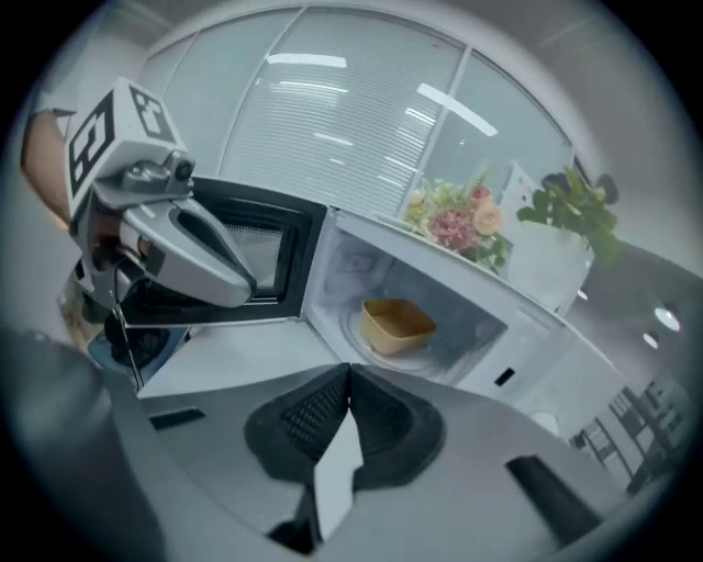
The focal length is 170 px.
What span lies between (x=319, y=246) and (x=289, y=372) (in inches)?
8.73

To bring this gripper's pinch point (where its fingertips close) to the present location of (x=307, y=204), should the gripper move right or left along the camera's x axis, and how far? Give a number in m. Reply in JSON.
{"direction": "left", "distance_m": 0.066}

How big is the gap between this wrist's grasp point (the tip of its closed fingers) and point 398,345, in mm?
189

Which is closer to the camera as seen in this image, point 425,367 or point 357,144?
point 425,367

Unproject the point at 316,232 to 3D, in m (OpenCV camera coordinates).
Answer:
(-0.063, -0.083, 0.276)

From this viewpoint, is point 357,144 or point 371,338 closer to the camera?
point 371,338

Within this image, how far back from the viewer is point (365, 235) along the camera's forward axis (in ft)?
0.741

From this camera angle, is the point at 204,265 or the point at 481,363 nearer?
the point at 204,265

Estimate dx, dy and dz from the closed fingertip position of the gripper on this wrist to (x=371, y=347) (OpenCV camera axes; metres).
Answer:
(0.041, 0.070, 0.183)

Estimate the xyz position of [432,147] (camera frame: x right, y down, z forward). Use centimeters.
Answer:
(39.6, -66.8, 65.3)

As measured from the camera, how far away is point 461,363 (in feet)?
0.647

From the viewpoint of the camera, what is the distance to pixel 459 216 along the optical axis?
18.8 centimetres

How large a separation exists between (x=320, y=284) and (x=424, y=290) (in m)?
0.287

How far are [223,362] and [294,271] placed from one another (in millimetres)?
195

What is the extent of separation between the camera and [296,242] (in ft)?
0.882

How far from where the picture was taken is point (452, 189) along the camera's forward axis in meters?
0.191

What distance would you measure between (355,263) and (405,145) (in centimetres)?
72.0

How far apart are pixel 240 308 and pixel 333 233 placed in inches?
8.73

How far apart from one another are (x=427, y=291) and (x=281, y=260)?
0.370m

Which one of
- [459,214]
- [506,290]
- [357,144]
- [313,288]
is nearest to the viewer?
[506,290]

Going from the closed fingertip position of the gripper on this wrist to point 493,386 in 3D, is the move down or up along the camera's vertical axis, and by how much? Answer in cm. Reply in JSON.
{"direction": "down", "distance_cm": 5.4}

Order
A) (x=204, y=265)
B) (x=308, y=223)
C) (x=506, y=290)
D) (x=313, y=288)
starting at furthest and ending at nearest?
(x=313, y=288), (x=308, y=223), (x=506, y=290), (x=204, y=265)

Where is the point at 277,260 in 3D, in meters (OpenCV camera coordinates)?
(-0.134, -0.035, 0.275)

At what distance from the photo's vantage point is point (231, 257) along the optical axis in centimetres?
11.5

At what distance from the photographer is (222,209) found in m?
0.182

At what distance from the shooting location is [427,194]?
25.4cm

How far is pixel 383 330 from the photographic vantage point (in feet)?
0.871
